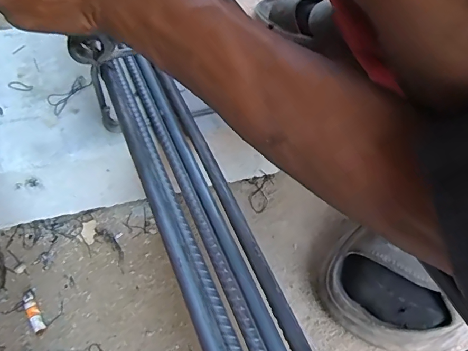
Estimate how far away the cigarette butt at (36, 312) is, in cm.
31.8
